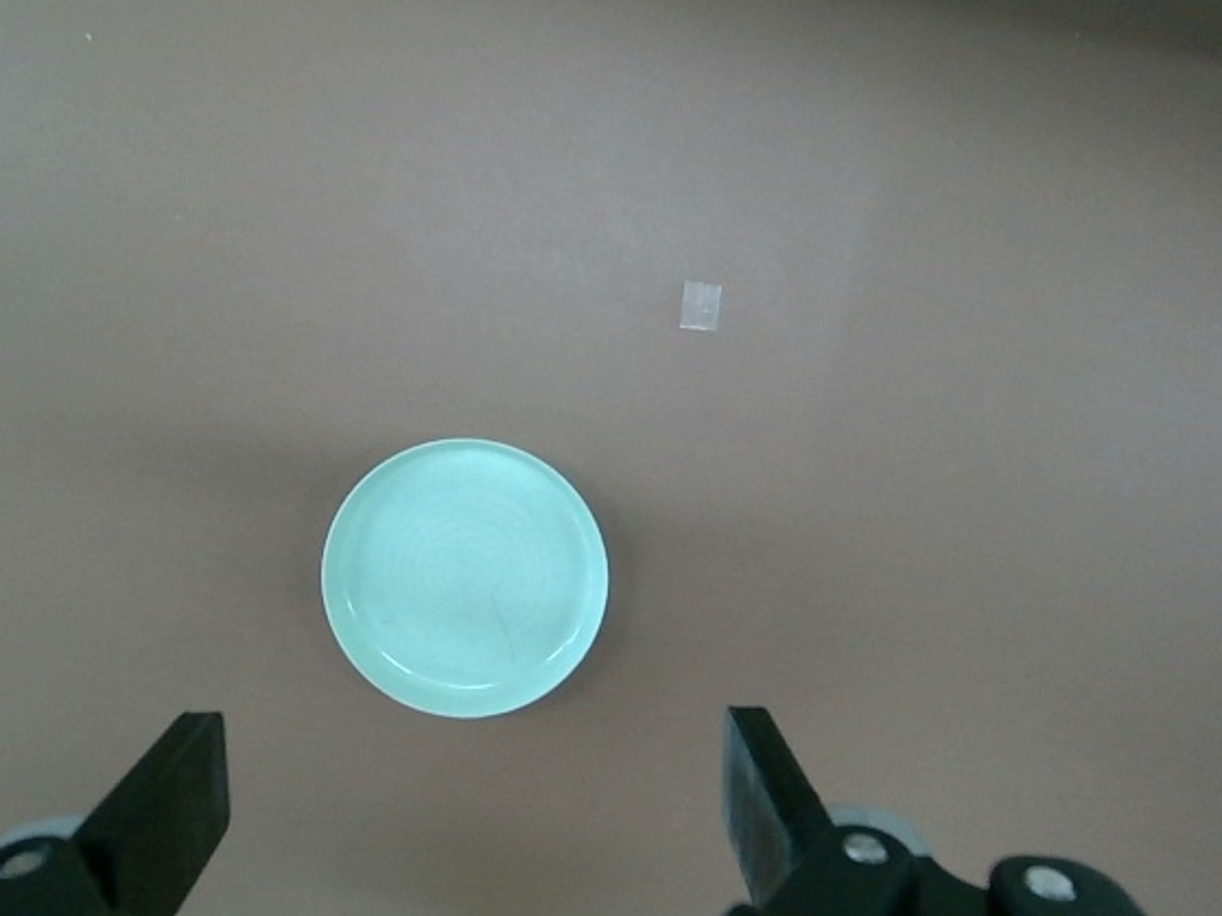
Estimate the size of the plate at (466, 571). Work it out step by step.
Actual size: about 18.4 cm
Edge pixels: (322, 578), (606, 578)
Apparent size = 606 - 322 = 284 px
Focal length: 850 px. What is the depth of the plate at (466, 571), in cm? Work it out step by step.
Depth = focal length * actual size / apparent size = 850 * 18.4 / 284 = 55.1 cm
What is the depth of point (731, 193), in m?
0.537
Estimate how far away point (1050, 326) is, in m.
0.544
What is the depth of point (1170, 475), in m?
0.553
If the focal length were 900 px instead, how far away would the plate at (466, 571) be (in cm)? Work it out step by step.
Depth = focal length * actual size / apparent size = 900 * 18.4 / 284 = 58.3 cm
